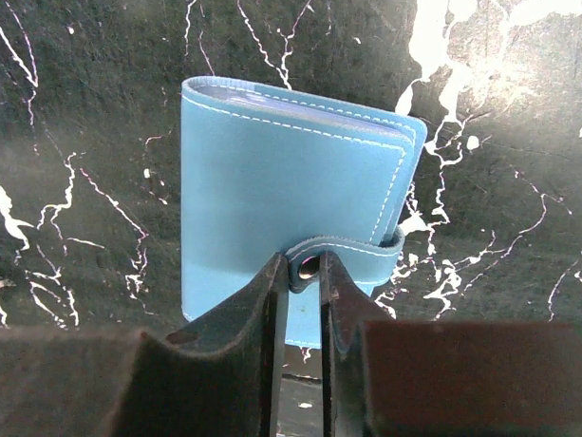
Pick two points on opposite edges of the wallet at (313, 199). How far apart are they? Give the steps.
Real size ≈ 7.5 cm
Endpoints: (181, 199), (404, 199)
Size in the image = 404 - 181 = 223 px
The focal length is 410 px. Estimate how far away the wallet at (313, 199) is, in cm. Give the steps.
Distance = focal length × real size / size in the image = 410 × 7.5 / 223 = 13.8 cm
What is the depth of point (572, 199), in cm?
14.7
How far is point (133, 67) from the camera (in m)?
0.136
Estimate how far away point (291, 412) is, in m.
0.246
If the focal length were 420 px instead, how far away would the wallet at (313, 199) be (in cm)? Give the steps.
Distance = focal length × real size / size in the image = 420 × 7.5 / 223 = 14.1 cm
